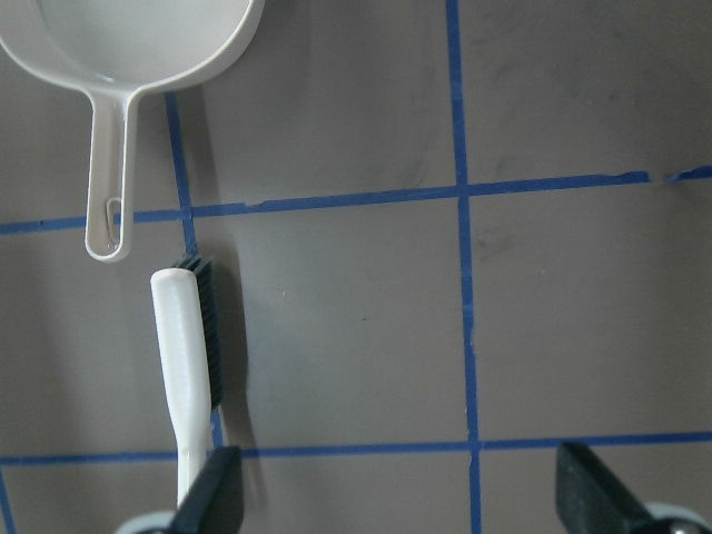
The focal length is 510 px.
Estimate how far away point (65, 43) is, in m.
0.440
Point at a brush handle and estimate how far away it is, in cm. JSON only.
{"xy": [174, 286], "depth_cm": 41.6}
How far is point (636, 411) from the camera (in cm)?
46.4
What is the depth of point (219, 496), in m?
0.121
